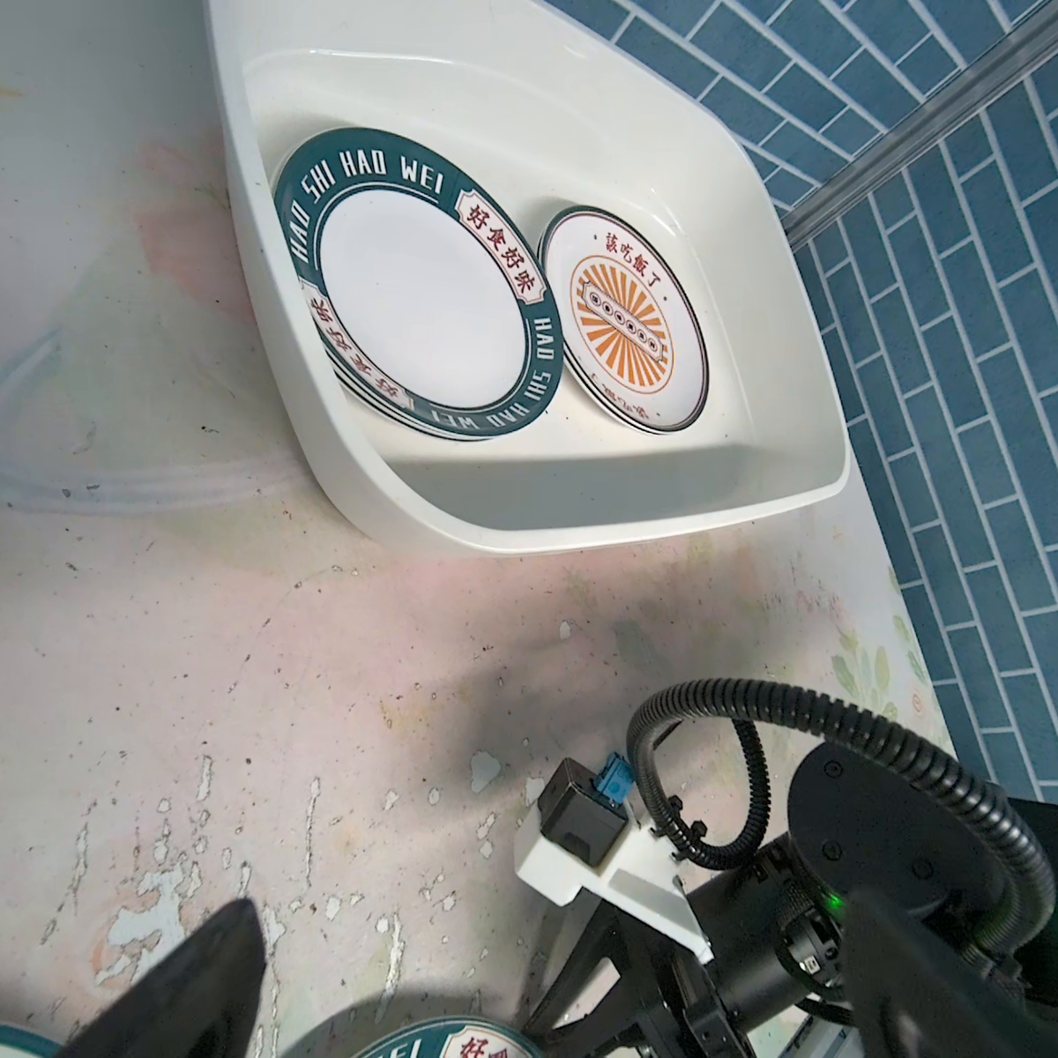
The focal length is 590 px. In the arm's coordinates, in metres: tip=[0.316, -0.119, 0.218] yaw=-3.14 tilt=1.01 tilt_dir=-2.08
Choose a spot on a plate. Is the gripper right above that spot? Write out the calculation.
Plate: pixel (428, 299)
Where the gripper would land: (256, 847)
Error right in the image ~ 0.042 m
Error up in the image ~ 0.276 m
Image right, in the arm's axes = (cos(yaw), sin(yaw)) = (cos(-3.14), sin(-3.14)) = (-1.000, -0.002)
Image up, in the arm's axes = (-sin(yaw), cos(yaw)) = (0.002, -1.000)
Move = error right * image right + error up * image up = 0.042 * (-1.000, -0.002) + 0.276 * (0.002, -1.000) = (-0.041, -0.276) m
New position = tip + move = (0.316, -0.119) + (-0.041, -0.276) = (0.275, -0.395) m
Length of the move = sqrt((-0.041)**2 + (-0.276)**2) = 0.279 m
Lined up (within 0.02 m)? 0.279 >= 0.02, so no
